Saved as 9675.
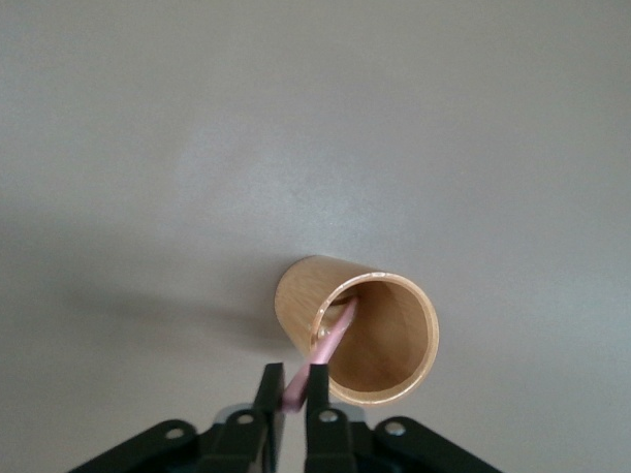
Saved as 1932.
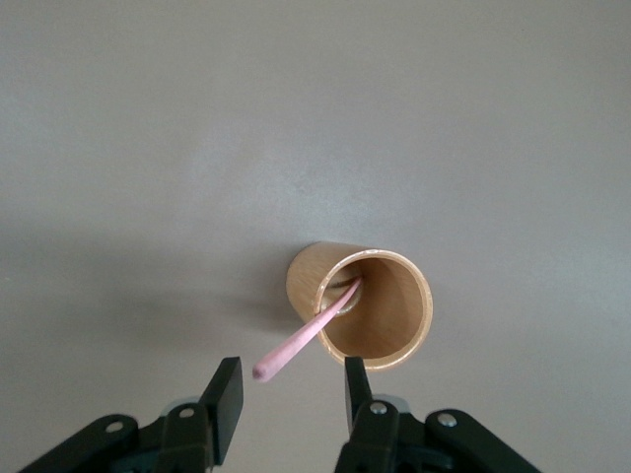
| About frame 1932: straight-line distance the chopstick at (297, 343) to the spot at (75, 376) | 247 millimeters |
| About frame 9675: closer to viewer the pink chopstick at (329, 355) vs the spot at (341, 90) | the pink chopstick at (329, 355) |
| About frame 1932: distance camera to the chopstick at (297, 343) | 181 millimeters |
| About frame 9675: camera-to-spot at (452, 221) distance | 373 millimeters |
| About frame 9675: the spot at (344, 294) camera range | 335 millimeters |
